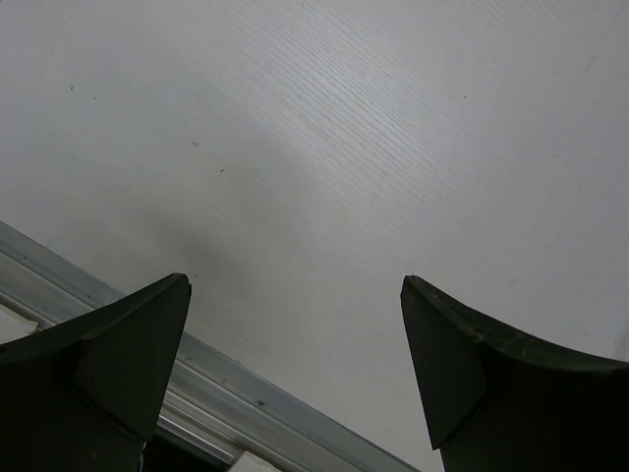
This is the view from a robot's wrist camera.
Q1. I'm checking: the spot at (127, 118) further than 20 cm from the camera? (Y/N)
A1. Y

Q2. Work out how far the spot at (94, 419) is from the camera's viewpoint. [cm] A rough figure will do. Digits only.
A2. 9

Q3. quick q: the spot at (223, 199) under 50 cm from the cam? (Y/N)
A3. Y

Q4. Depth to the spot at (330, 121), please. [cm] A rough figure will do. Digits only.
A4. 30

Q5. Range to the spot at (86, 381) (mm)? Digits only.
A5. 84

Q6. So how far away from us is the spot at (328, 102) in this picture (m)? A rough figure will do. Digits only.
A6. 0.30

